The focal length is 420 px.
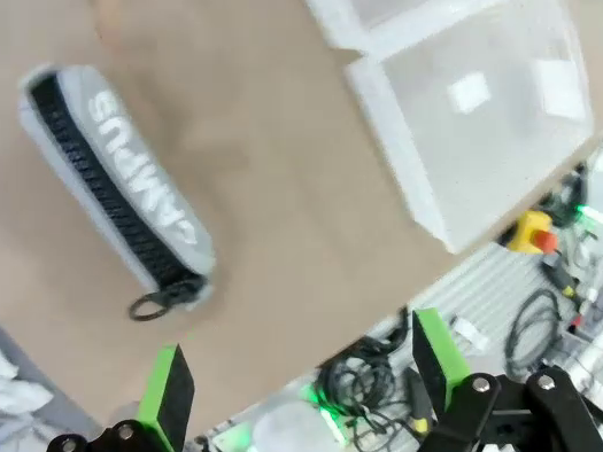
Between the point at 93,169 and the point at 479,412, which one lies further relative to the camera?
the point at 93,169

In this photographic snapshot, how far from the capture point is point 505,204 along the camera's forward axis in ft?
1.378

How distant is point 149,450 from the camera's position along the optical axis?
0.090 meters

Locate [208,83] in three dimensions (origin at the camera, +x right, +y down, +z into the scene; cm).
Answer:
(-8.1, -12.6, 34.7)

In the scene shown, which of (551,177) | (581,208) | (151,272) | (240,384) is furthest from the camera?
(581,208)

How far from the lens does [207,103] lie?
35.2 centimetres

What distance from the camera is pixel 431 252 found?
49.6cm

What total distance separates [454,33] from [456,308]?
50.3 centimetres

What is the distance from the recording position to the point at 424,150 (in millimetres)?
447

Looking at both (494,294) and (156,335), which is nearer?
(156,335)

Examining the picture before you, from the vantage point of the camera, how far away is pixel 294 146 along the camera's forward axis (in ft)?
1.293

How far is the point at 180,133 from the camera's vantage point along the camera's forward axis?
352 millimetres

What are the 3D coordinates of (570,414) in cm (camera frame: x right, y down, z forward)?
(6.5, 4.6, 7.9)

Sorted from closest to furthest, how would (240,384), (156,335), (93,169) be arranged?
(93,169)
(156,335)
(240,384)

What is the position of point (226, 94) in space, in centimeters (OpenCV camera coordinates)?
(-6.6, -11.7, 35.6)

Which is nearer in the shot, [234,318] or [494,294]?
[234,318]

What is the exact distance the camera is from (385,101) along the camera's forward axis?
1.100 ft

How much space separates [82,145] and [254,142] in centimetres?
17.0

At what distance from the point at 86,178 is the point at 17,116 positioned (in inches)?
5.03

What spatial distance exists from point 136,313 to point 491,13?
0.527 m

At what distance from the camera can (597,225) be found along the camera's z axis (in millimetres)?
735

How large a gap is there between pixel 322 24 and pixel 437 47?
0.139m

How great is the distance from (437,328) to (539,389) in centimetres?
4.2
